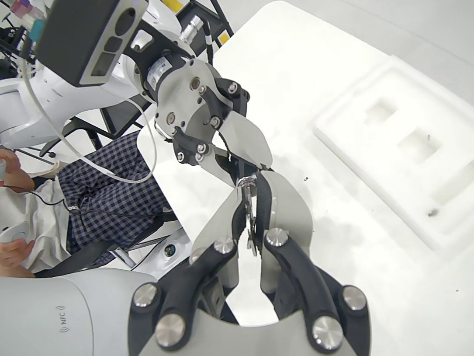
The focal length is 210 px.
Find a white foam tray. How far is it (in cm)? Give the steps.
Pixel: (420, 149)
Opposite edges: (378, 194), (467, 103)
Span in pixels = sqrt((467 - 378)^2 + (194 - 103)^2) = 127 px
Actual span: about 22.2 cm
Distance from the camera = focal length * actual span / span in pixels = 210 * 22.2 / 127 = 36.7 cm
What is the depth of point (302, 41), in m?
0.504
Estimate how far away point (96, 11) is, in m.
0.103
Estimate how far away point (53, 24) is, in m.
0.104
